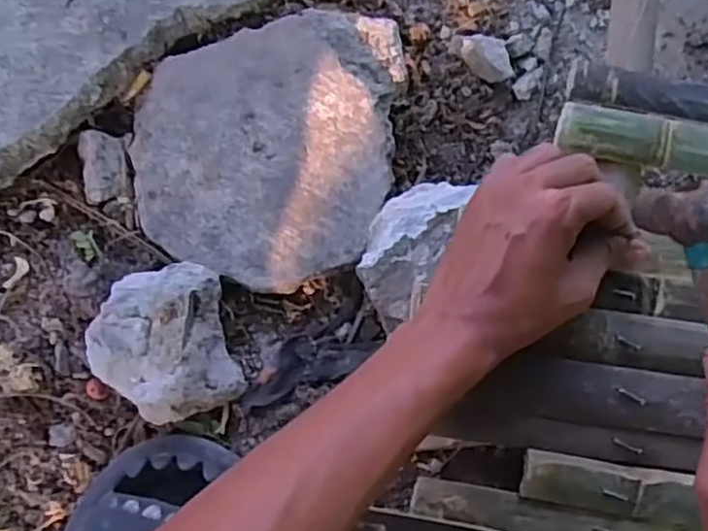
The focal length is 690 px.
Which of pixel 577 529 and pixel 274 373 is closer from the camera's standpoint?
pixel 577 529

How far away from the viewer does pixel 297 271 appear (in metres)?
0.488

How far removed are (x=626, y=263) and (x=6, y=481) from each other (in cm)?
45.5

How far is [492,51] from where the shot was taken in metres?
0.524

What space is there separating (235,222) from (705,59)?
0.380 meters

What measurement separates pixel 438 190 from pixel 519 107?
120 millimetres

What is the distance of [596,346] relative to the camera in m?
0.425

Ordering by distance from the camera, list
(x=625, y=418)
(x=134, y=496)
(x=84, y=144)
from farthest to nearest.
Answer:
1. (x=84, y=144)
2. (x=134, y=496)
3. (x=625, y=418)

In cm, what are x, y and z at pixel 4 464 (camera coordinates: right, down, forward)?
(-25.5, 14.5, 50.2)

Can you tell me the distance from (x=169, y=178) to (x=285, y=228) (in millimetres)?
97

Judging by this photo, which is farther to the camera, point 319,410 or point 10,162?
point 10,162

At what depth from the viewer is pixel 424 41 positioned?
53.1 centimetres

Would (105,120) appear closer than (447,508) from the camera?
No

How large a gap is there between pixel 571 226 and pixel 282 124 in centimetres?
23.0

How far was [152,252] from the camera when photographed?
1.652 ft

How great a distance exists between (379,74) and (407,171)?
75 millimetres

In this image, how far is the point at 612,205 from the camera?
0.394m

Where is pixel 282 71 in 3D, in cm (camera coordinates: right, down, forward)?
(-5.3, -14.4, 51.3)

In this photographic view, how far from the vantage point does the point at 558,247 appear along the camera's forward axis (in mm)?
373

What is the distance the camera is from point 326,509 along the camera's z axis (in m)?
0.290

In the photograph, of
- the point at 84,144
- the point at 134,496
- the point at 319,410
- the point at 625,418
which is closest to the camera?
the point at 319,410

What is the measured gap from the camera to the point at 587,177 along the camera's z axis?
0.398m

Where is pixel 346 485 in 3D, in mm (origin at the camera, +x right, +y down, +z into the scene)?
(-3, 96, 300)
